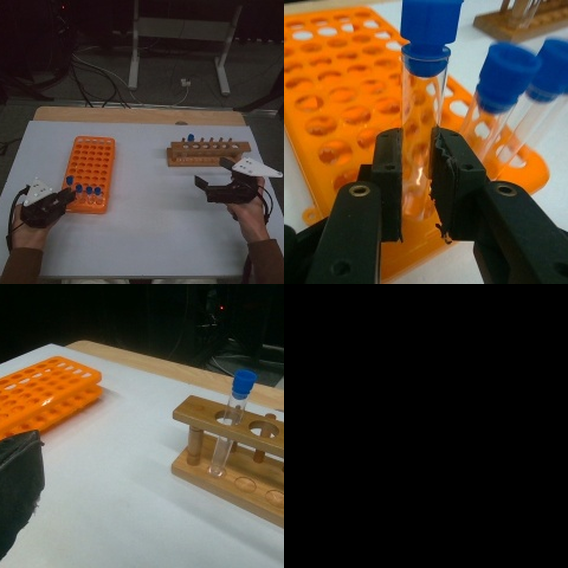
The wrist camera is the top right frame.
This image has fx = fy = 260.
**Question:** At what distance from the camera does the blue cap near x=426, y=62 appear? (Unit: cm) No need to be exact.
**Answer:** about 7 cm

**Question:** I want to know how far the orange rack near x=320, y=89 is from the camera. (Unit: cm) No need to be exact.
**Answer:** about 17 cm

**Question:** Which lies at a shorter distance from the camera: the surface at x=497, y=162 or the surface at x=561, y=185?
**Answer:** the surface at x=497, y=162

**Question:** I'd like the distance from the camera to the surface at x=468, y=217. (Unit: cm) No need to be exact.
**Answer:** about 8 cm

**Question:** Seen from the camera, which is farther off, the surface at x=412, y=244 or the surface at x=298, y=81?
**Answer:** the surface at x=298, y=81

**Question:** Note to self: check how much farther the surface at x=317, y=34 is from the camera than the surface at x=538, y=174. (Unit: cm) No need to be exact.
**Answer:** about 6 cm

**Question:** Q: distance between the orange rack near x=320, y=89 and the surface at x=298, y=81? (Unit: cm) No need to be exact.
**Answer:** about 2 cm

